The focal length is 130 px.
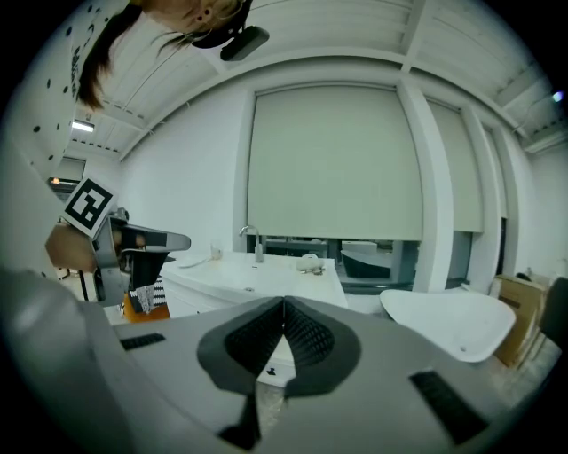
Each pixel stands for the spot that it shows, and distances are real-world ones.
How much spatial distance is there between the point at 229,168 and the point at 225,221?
45.1cm

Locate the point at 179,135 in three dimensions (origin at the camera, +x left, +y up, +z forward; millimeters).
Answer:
(1324, 1162, 1211)

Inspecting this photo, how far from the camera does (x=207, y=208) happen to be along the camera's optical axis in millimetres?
1081

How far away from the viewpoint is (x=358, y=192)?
37.75 inches

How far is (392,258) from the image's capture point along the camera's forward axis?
1311 mm

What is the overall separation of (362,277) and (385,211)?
2.979ft

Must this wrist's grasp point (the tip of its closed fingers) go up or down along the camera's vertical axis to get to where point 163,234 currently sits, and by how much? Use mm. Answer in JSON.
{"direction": "up", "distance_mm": 44}

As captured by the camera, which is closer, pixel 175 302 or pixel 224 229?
pixel 175 302

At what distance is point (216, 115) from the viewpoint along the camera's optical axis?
41.96 inches

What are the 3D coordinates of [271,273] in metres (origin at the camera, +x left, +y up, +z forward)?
(0.087, -0.274, 0.778)

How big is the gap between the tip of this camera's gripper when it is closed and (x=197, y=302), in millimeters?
717

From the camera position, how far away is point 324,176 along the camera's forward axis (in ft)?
3.345

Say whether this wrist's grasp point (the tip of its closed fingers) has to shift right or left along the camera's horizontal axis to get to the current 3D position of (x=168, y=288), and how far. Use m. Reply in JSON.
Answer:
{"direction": "left", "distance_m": 0.706}

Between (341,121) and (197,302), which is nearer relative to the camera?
(197,302)

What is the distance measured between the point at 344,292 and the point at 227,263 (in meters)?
1.039

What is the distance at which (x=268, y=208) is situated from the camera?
3.743ft

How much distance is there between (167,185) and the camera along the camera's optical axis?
4.105 feet

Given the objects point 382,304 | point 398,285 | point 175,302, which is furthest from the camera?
point 398,285

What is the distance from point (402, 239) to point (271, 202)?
1145 mm

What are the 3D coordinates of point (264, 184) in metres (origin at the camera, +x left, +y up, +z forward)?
(0.192, 0.382, 1.145)

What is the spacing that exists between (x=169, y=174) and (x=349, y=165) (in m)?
1.939

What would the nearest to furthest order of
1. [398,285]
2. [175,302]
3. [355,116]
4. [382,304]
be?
[382,304] < [175,302] < [355,116] < [398,285]

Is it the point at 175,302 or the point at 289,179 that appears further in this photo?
the point at 289,179

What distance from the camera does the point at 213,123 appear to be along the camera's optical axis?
107.1cm

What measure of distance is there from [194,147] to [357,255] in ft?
7.706

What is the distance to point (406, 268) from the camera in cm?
112.5

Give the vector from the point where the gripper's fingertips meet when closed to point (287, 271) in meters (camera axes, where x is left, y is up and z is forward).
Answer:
(-0.016, -0.216, 0.690)
